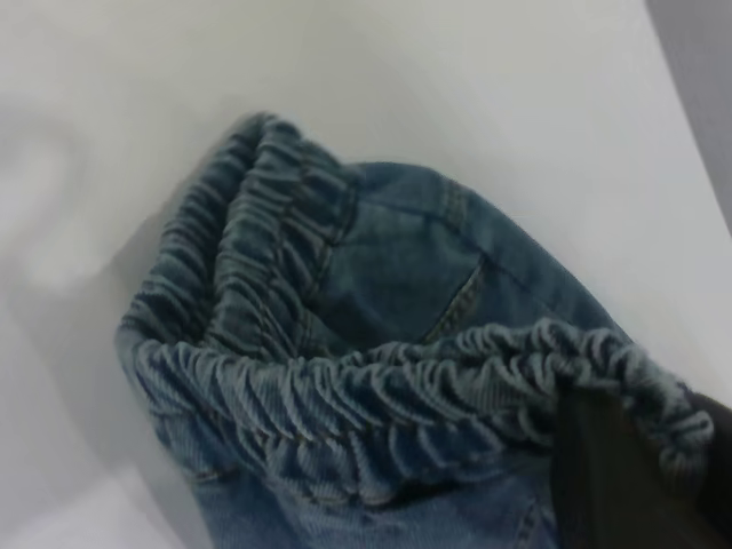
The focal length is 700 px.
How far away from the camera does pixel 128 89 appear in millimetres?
223

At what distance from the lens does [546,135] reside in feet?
1.146

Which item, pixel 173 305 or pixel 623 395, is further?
pixel 173 305

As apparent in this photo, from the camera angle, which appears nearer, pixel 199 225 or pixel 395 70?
pixel 199 225

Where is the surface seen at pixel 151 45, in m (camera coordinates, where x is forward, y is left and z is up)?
(0.227, 0.071, 0.076)

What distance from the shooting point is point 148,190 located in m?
0.227

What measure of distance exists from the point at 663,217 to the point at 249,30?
278 mm

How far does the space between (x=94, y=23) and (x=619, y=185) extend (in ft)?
0.922

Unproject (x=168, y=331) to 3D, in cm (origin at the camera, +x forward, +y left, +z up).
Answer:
(20.4, 5.9, -1.4)

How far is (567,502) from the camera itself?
116mm

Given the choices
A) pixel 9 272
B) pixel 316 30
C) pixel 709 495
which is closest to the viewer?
pixel 709 495

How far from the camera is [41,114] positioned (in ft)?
0.680

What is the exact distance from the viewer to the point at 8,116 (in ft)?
0.662

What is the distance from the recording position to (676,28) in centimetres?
43.2

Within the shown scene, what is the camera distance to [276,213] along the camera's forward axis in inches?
9.35

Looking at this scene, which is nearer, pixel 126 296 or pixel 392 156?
pixel 126 296

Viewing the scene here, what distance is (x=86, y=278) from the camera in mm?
216

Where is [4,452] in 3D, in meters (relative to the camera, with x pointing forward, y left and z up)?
(0.203, 0.106, -0.049)

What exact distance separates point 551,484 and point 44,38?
7.32 inches

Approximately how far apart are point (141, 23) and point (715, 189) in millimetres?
379

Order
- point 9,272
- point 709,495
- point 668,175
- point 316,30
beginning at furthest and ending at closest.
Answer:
point 668,175, point 316,30, point 9,272, point 709,495

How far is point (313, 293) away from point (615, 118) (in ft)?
0.751
